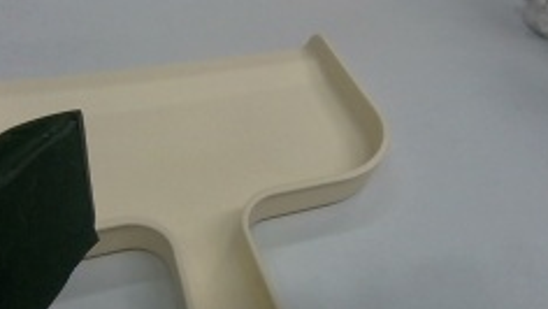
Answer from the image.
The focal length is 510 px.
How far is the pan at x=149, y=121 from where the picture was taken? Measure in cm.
22.3cm.
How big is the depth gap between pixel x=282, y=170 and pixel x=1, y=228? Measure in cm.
14.4cm.
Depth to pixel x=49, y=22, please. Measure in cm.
26.8cm.
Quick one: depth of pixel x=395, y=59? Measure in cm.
28.2cm.
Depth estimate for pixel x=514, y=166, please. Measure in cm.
23.3cm.
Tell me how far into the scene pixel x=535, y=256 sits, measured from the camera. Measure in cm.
19.8cm.
